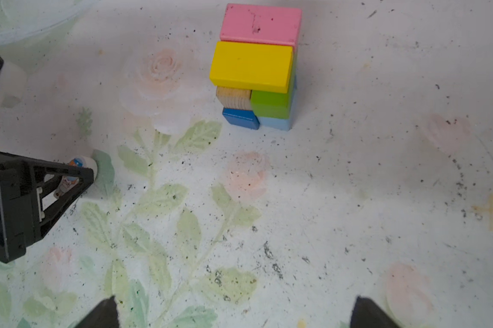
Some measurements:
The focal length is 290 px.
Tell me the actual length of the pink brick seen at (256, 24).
Around 60 millimeters.

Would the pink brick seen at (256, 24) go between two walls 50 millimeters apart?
Yes.

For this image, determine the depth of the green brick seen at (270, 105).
Around 224 millimeters.

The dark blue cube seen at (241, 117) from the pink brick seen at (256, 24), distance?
Around 75 millimeters.

